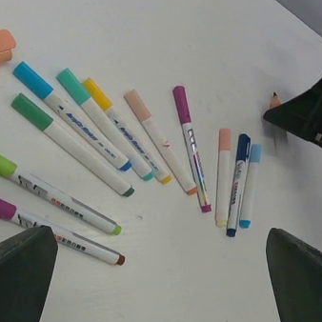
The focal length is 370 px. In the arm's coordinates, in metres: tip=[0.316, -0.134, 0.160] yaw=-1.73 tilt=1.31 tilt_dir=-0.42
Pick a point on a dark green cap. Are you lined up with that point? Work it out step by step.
Dark green cap: pixel (31, 112)
Spot straight below the gripper: (11, 265)
Offset right in the image ≈ -0.005 m (measured in the arm's xy plane; from this camera angle, the point appears right of the landing spot)
Offset up in the image ≈ 0.113 m
Image right, in the arm's axes = (cos(yaw), sin(yaw)) = (cos(-1.73), sin(-1.73)) = (-0.159, -0.987)
Image up, in the arm's axes = (-sin(yaw), cos(yaw)) = (0.987, -0.159)
Move = offset right × image right + offset up × image up = -0.005 × (-0.159, -0.987) + 0.113 × (0.987, -0.159) = (0.112, -0.013) m
Target = tip + move = (0.316, -0.134) + (0.112, -0.013) = (0.428, -0.147) m
Distance to move = √(0.112² + (-0.013)²) = 0.113 m
Lined up (within 0.02 m)? 0.113 ≥ 0.02, so no
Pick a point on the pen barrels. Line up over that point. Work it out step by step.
Pen barrels: pixel (84, 154)
Spot straight below the gripper: (11, 265)
Offset right in the image ≈ 0.043 m
Offset up in the image ≈ 0.092 m
Image right, in the arm's axes = (cos(yaw), sin(yaw)) = (cos(-1.73), sin(-1.73)) = (-0.159, -0.987)
Image up, in the arm's axes = (-sin(yaw), cos(yaw)) = (0.987, -0.159)
Move = offset right × image right + offset up × image up = 0.043 × (-0.159, -0.987) + 0.092 × (0.987, -0.159) = (0.084, -0.057) m
Target = tip + move = (0.316, -0.134) + (0.084, -0.057) = (0.400, -0.191) m
Distance to move = √(0.084² + (-0.057)²) = 0.102 m
Lined up before moving (within 0.02 m)? 0.102 ≥ 0.02, so no
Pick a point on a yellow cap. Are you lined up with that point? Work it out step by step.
Yellow cap: pixel (96, 92)
Spot straight below the gripper: (11, 265)
Offset right in the image ≈ 0.047 m
Offset up in the image ≈ 0.152 m
Image right, in the arm's axes = (cos(yaw), sin(yaw)) = (cos(-1.73), sin(-1.73)) = (-0.159, -0.987)
Image up, in the arm's axes = (-sin(yaw), cos(yaw)) = (0.987, -0.159)
Move = offset right × image right + offset up × image up = 0.047 × (-0.159, -0.987) + 0.152 × (0.987, -0.159) = (0.143, -0.071) m
Target = tip + move = (0.316, -0.134) + (0.143, -0.071) = (0.459, -0.205) m
Distance to move = √(0.143² + (-0.071)²) = 0.160 m
Lined up (within 0.02 m)? 0.160 ≥ 0.02, so no
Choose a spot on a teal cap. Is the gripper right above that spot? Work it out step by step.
Teal cap: pixel (72, 86)
Spot straight below the gripper: (11, 265)
Offset right in the image ≈ 0.026 m
Offset up in the image ≈ 0.150 m
Image right, in the arm's axes = (cos(yaw), sin(yaw)) = (cos(-1.73), sin(-1.73)) = (-0.159, -0.987)
Image up, in the arm's axes = (-sin(yaw), cos(yaw)) = (0.987, -0.159)
Move = offset right × image right + offset up × image up = 0.026 × (-0.159, -0.987) + 0.150 × (0.987, -0.159) = (0.144, -0.050) m
Target = tip + move = (0.316, -0.134) + (0.144, -0.050) = (0.460, -0.184) m
Distance to move = √(0.144² + (-0.050)²) = 0.152 m
Lined up (within 0.02 m)? 0.152 ≥ 0.02, so no
